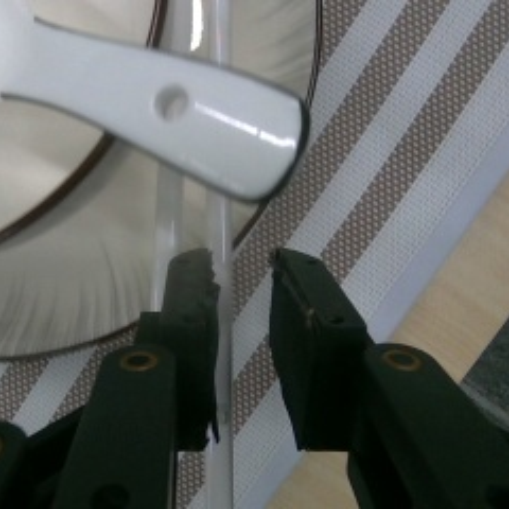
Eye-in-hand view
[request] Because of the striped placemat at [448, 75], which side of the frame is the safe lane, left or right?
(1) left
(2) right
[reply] 1
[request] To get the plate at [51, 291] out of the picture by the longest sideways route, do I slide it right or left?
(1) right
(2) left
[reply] 1
